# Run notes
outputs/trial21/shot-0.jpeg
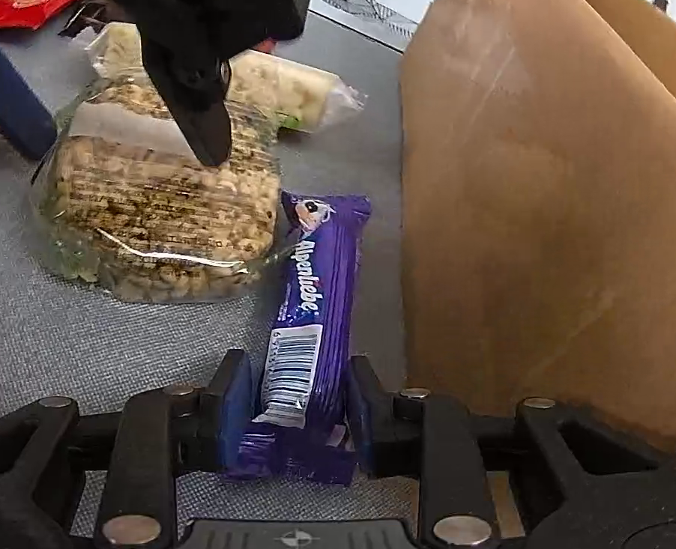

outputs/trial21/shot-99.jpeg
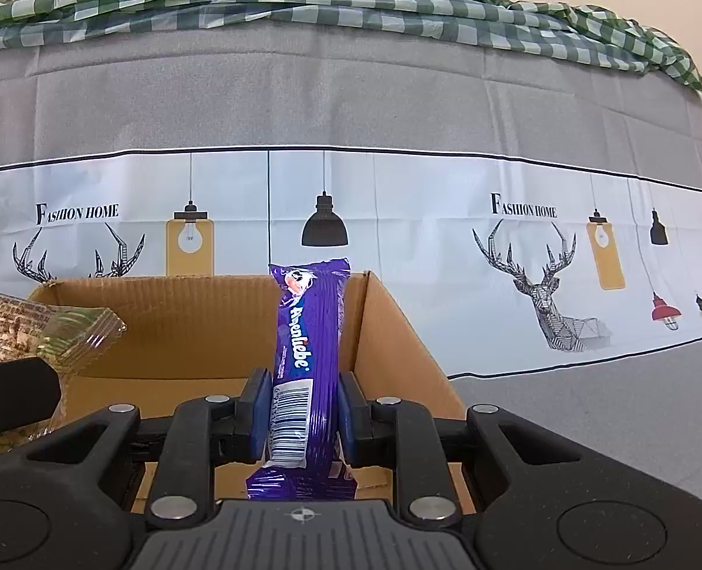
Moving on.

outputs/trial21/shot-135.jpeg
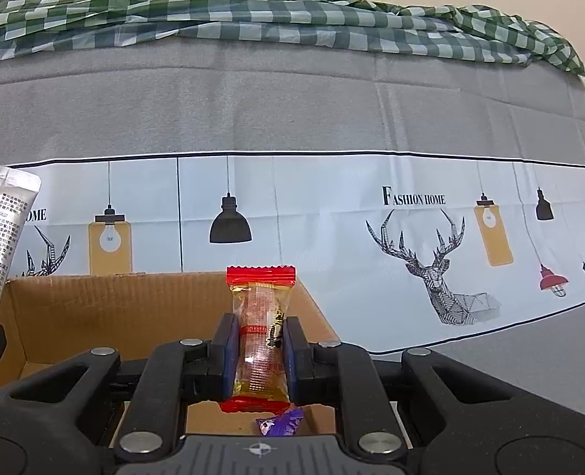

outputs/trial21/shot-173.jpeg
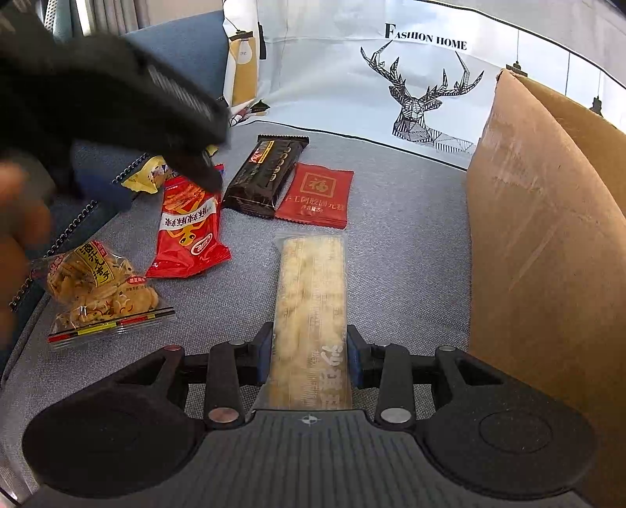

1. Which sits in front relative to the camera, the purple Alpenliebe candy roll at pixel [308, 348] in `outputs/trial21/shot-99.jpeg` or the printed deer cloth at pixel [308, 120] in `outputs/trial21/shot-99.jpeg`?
purple Alpenliebe candy roll
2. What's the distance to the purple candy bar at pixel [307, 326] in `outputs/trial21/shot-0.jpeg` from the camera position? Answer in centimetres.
14.4
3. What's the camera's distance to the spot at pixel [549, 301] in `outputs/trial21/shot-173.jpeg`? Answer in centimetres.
8.6
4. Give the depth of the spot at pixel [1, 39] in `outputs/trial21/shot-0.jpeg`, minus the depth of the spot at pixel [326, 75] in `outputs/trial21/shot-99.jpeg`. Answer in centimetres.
-28.8
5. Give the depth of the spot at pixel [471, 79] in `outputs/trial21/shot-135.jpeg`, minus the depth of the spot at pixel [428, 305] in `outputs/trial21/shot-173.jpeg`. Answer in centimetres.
50.5
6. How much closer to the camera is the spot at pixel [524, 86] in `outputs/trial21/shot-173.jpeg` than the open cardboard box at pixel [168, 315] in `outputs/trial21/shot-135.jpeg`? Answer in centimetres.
22.8
